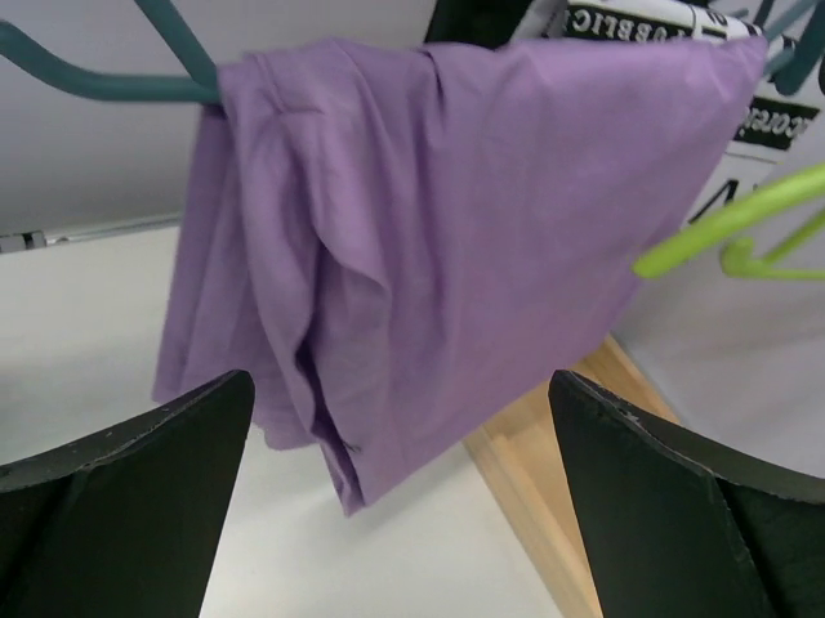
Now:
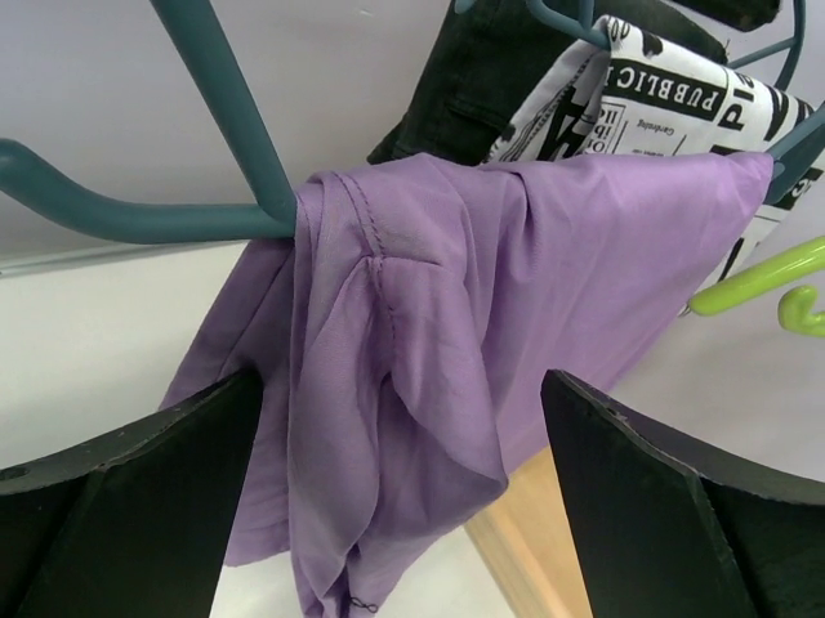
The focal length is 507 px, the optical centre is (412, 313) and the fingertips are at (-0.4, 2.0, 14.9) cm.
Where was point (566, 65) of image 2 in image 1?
[539, 14]
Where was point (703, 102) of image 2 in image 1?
[669, 40]
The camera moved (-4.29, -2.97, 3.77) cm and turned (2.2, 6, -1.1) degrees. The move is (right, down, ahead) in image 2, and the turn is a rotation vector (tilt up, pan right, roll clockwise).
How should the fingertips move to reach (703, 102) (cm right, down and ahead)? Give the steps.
In image 1: (669, 40)
Lens distortion: small
With the camera's turn undone = (669, 40) rotated by (-2.2, -6, 1.1) degrees = (606, 80)
Disparity in x = 606 - 703 = -97 px
Pixels from centre = 606 - 412 = 194 px
Depth = (focal length * move right - pixels from centre * move ahead) / disparity = (507 * (-4.29) - 194 * 3.77) / (-97) = (-2175.03 - 731.38) / (-97) = -2906.41 / (-97) = 30.0 cm
Right of the camera ≈ 17.5 cm
Down from the camera ≈ -12.7 cm
Offset = (right, down, depth) - fingertips = (17.5, -12.7, 30.0) - (-0.4, 2.0, 14.9) = (17.9, -14.7, 15.1) cm
Between the fingers? no
